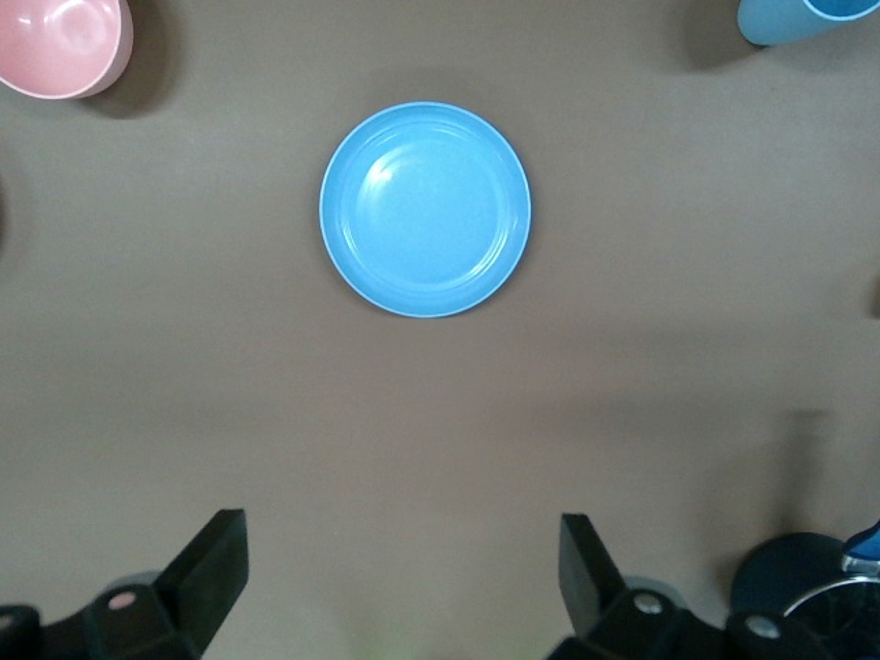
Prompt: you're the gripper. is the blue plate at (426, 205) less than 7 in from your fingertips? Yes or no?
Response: No.

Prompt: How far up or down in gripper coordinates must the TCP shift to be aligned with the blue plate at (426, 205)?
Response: 5.5 in up.

